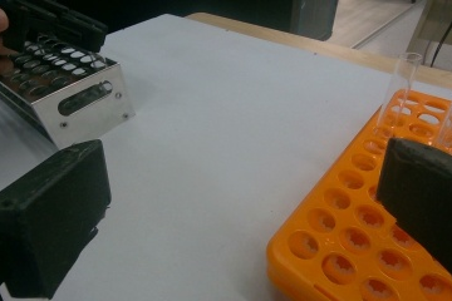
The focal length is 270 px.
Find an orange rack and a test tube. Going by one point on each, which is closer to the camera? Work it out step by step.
Orange rack: pixel (344, 257), depth: about 15.9 cm
Test tube: pixel (408, 59), depth: about 19.1 cm
Comparison: 15.9 < 19.1
Closer: orange rack
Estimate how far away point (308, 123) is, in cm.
32.7
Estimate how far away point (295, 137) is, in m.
0.310
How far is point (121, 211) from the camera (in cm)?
24.9
